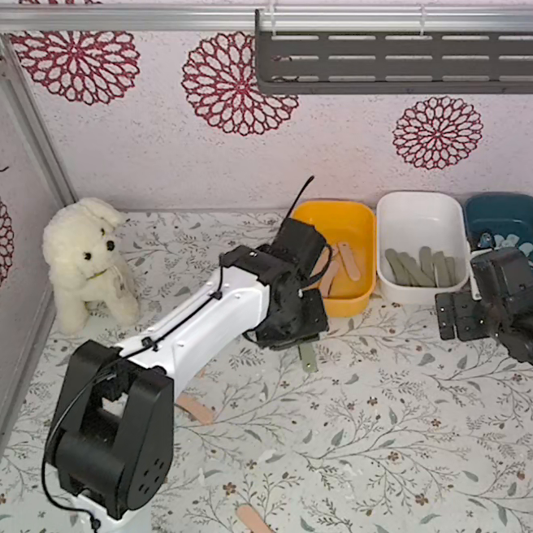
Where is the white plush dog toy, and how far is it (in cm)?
(88, 277), 96.3 cm
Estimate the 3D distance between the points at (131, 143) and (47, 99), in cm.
15.7
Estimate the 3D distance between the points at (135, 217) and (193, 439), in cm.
51.3
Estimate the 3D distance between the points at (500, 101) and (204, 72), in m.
0.53
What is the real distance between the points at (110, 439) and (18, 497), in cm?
48.1
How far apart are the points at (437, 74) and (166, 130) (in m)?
0.51
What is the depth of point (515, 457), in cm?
91.2
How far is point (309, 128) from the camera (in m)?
1.13
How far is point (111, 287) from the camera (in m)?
1.00
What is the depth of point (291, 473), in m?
0.90
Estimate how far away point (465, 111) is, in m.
1.11
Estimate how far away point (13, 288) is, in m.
1.04
